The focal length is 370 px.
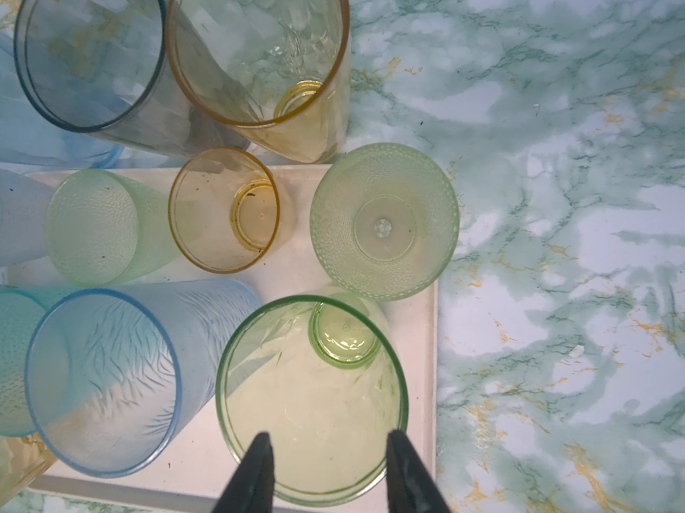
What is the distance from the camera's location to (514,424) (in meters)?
0.283

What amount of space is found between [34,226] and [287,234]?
0.192 m

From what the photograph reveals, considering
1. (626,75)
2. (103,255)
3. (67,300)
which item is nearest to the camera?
(67,300)

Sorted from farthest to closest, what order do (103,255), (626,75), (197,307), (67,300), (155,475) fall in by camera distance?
(155,475), (626,75), (103,255), (197,307), (67,300)

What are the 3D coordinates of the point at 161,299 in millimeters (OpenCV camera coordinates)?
(-90, 20, 179)

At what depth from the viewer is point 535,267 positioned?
27.7cm

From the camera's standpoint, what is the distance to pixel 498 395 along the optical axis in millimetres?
284

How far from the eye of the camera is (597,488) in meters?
0.278

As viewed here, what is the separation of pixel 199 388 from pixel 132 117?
12.7 centimetres

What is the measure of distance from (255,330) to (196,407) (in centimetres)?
5.2

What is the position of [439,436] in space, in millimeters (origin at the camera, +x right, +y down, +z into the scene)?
(74, 129, 290)

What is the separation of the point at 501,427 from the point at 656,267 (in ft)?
0.502

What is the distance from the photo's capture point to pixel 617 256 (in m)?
0.270

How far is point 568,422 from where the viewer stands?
0.278 m

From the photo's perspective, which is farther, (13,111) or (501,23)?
(501,23)

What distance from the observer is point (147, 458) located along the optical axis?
16.5cm

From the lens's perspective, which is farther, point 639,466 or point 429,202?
point 639,466

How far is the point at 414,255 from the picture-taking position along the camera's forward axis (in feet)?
0.624

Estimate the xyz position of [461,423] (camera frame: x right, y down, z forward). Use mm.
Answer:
(90, 119, 288)

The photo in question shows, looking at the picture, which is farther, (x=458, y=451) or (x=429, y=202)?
(x=458, y=451)

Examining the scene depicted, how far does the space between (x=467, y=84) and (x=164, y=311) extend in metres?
0.255

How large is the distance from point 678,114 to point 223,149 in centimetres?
31.1

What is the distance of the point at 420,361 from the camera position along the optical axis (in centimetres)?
28.6
